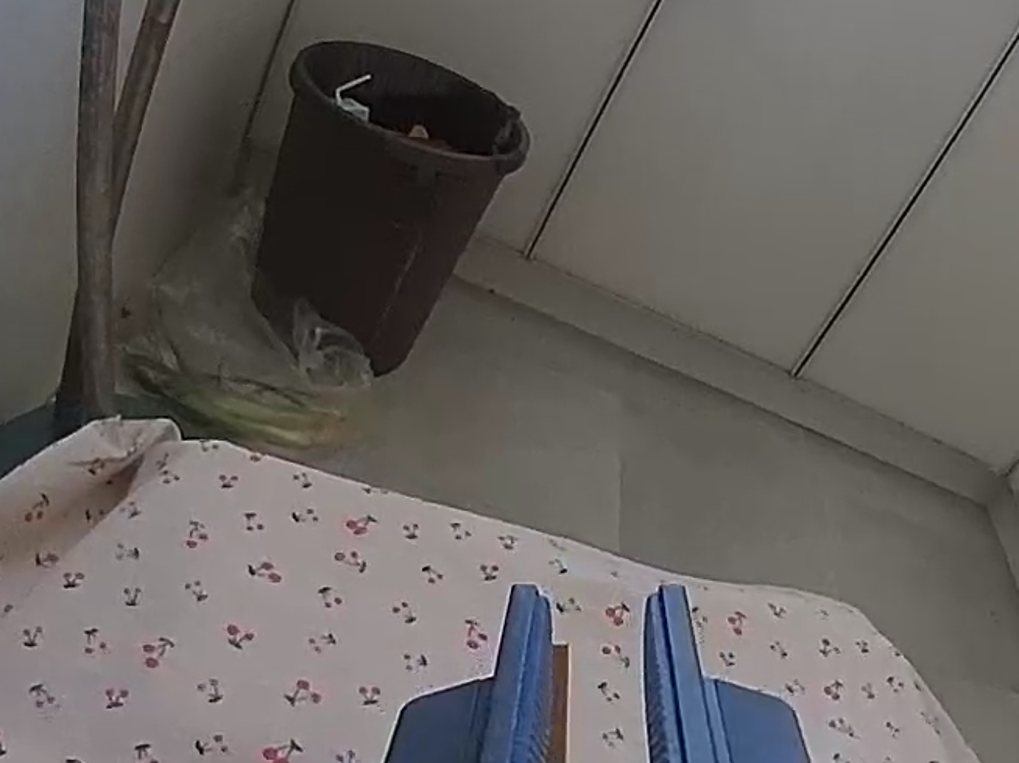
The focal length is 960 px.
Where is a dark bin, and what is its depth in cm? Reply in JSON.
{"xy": [374, 210], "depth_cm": 89.4}
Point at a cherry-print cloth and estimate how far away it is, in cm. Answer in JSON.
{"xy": [158, 640], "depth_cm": 39.6}
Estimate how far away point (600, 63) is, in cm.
108.5
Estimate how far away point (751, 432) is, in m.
1.33
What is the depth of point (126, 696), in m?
0.37
